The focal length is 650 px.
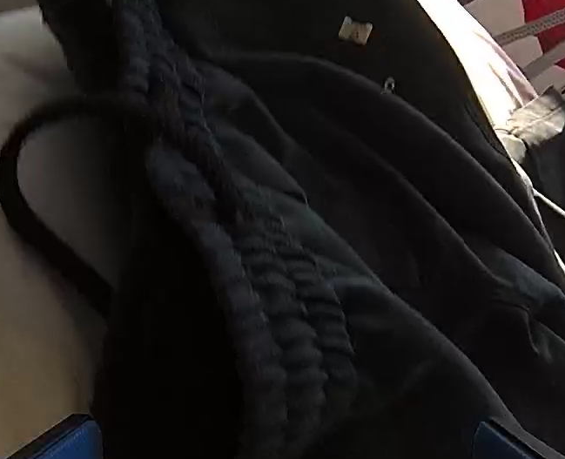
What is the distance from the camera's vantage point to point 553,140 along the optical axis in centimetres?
66.7

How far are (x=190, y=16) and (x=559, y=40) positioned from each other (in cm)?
132.1

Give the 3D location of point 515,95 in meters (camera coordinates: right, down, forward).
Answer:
(0.274, -0.161, 0.723)

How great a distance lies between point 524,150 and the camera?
0.650 metres

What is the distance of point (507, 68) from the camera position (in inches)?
29.29

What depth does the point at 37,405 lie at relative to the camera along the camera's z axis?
0.202 meters

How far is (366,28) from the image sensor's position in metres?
0.353

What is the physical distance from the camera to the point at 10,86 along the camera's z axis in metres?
0.260

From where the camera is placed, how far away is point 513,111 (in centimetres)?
69.6

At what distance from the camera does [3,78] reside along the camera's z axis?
0.853 feet

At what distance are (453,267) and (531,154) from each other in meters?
0.378

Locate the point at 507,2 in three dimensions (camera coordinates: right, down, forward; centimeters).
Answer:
(56.1, -57.5, 149.1)
